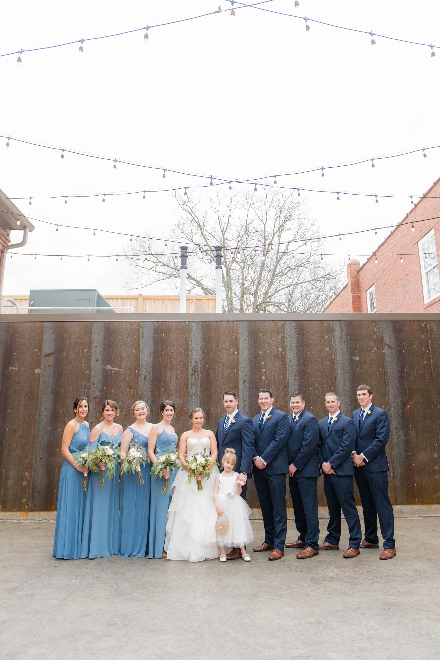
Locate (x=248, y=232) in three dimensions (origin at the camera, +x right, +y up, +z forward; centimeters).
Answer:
(144, 490, 2223)

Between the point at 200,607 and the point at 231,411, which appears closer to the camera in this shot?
the point at 200,607

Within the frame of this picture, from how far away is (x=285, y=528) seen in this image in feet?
15.2

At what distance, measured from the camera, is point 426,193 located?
1201cm

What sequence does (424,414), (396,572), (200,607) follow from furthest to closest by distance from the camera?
(424,414) → (396,572) → (200,607)

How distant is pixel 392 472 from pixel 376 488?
1.86 meters

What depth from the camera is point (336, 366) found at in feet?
21.7

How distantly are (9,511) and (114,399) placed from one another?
2.09 metres

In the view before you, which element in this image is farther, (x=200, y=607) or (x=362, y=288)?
(x=362, y=288)

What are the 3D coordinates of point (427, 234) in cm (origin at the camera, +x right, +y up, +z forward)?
(620, 286, 1318)

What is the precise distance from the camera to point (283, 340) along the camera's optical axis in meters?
6.69

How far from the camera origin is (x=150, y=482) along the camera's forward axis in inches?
192

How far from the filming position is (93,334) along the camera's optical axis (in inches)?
265

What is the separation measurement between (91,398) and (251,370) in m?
2.40

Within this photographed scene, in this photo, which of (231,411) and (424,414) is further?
(424,414)

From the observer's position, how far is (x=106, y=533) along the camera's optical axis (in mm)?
4703

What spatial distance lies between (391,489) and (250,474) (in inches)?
105

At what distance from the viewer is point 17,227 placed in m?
9.56

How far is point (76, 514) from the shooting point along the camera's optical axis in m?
4.69

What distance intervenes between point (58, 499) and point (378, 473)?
11.2 ft

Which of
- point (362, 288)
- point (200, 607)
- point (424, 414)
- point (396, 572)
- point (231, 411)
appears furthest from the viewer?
point (362, 288)

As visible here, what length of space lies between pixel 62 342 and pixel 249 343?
2.84 meters

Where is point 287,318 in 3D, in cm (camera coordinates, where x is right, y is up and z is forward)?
(104, 17, 674)
